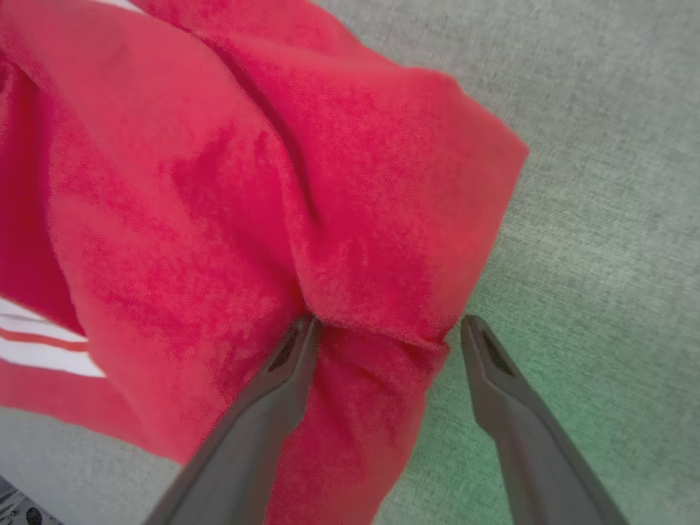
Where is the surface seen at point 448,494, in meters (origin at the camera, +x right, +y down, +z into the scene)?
(0.031, 0.073, 0.110)

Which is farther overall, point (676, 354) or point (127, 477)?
point (127, 477)

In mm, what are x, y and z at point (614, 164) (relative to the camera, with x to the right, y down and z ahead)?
(78, -29, 98)

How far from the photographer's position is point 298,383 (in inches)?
3.27

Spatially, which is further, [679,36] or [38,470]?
[38,470]

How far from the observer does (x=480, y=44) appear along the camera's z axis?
4.27 inches

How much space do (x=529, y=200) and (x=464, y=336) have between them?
46 millimetres

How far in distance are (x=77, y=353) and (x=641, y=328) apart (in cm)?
17.7

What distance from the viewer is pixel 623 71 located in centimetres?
9.9

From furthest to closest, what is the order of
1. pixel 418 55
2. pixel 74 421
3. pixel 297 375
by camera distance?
1. pixel 74 421
2. pixel 418 55
3. pixel 297 375

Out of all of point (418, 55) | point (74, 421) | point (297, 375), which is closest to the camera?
point (297, 375)

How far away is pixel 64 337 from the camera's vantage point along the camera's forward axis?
0.125m

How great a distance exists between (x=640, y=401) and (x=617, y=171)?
6.7cm

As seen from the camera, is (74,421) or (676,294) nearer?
(676,294)

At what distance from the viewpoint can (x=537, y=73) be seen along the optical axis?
0.104 meters

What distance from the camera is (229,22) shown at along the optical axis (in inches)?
4.74

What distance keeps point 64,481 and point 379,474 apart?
5.50 inches

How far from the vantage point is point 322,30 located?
0.368 feet

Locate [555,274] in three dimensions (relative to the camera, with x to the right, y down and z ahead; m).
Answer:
(0.060, 0.004, 0.101)

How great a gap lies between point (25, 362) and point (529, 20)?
204mm

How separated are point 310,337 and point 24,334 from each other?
10.6 centimetres

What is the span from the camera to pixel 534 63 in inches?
4.11

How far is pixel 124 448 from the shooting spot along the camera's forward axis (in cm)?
14.6
